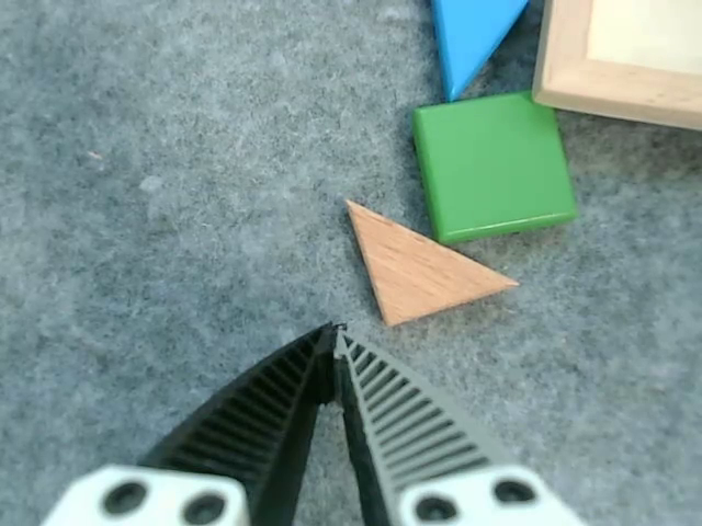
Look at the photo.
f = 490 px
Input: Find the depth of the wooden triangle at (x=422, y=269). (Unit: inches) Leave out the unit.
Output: 5.0
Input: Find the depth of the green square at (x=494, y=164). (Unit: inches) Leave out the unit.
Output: 5.0
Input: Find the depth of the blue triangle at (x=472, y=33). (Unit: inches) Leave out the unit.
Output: 5.1
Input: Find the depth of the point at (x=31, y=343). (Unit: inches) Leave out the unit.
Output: 5.5
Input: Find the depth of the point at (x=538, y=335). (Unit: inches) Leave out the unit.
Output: 5.2
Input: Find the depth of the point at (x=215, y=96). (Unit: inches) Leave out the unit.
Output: 5.5
